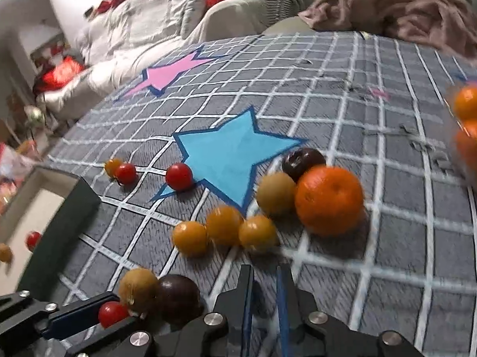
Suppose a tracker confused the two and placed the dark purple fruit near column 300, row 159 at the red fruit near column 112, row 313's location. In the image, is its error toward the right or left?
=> left
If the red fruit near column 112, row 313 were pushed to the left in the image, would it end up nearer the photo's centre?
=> no
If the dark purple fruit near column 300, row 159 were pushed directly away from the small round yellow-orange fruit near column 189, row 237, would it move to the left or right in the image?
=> right
